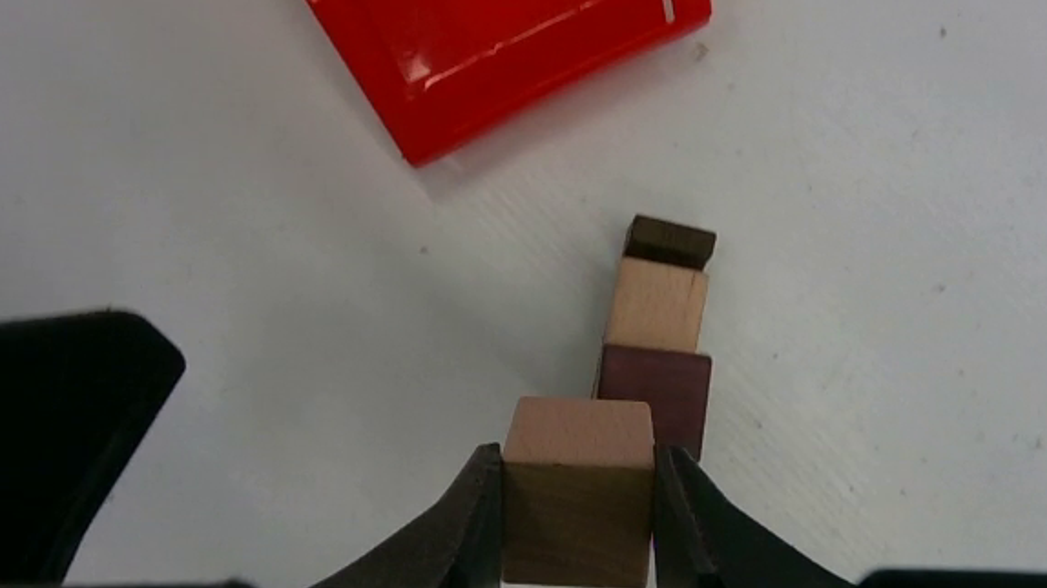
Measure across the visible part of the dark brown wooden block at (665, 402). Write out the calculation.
Real size ≈ 3.1 cm
Edges: (596, 393), (707, 408)
Size in pixels = √((707 - 596)² + (408 - 393)²) = 112 px
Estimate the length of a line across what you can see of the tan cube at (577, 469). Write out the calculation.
Real size ≈ 3.7 cm
Edges: (573, 584), (581, 400)
Size in pixels = √((581 - 573)² + (584 - 400)²) = 184 px
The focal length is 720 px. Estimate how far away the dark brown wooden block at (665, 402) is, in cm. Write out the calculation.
Distance from the camera = focal length × real size / size in pixels = 720 × 3.1 / 112 = 19.9 cm
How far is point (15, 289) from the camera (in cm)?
25.5
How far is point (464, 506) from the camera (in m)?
0.104
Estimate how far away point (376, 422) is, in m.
0.263
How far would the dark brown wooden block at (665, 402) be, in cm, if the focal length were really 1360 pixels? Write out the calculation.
Distance from the camera = focal length × real size / size in pixels = 1360 × 3.1 / 112 = 37.6 cm
